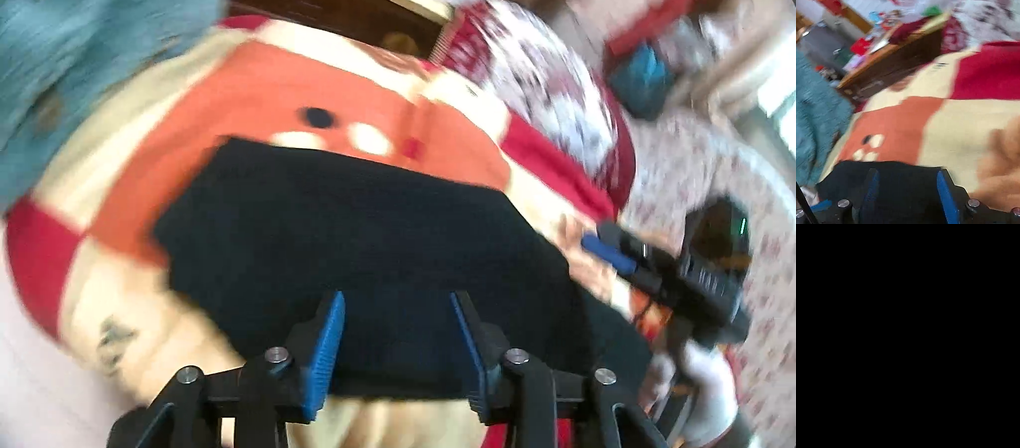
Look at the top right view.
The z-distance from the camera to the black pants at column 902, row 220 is 14.0 cm.
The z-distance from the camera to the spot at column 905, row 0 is 63.1 cm.
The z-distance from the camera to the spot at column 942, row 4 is 53.4 cm.
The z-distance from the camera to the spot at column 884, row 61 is 89.9 cm.
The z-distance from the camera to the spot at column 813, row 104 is 41.4 cm.
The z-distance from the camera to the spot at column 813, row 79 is 42.5 cm.
